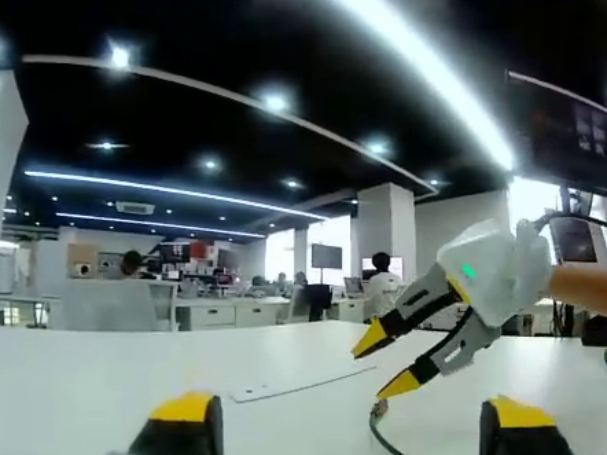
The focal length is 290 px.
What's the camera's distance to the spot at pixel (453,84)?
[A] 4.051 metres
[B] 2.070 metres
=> [B]
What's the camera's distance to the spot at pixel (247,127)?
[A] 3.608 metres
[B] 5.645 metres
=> [A]
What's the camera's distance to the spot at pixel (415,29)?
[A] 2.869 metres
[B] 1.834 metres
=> [B]
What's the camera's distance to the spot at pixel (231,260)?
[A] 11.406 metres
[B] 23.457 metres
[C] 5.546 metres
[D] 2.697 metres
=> [C]
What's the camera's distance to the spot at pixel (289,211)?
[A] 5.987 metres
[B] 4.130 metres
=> [A]
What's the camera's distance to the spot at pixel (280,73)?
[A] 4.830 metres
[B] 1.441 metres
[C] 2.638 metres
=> [C]
